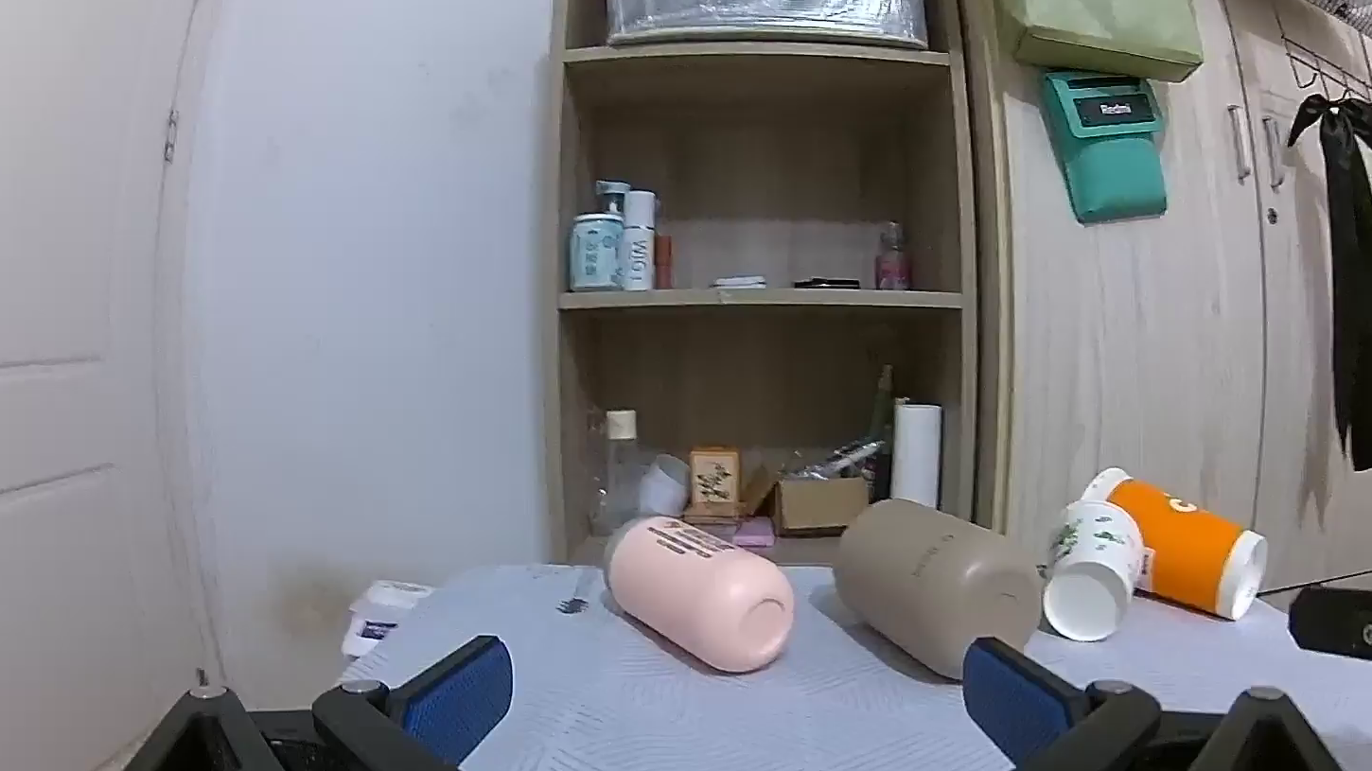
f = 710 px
1. If the arm slides the white paper cup at column 1097, row 549 to the left in the image, does that move it toward or away from the pink bottle at column 718, row 601?
Toward
2. For someone standing opposite the camera and facing it, is the white paper cup at column 1097, row 549 to their right or left of the pink bottle at column 718, row 601?
Left
